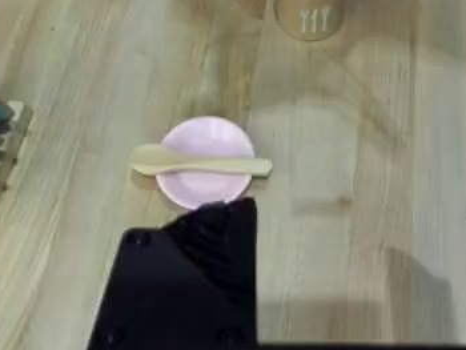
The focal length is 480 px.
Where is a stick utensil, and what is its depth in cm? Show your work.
Location: (201, 164)
Edges: (131, 160), (270, 161)
Apparent span = sqrt((270 - 131)^2 + (161 - 160)^2) = 139 px
Physical span ≈ 10.9 cm
Distance = focal length * physical span / apparent span = 480 * 10.9 / 139 = 37.6 cm
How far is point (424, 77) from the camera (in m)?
0.413
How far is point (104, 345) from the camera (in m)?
0.105
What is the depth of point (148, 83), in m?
0.424
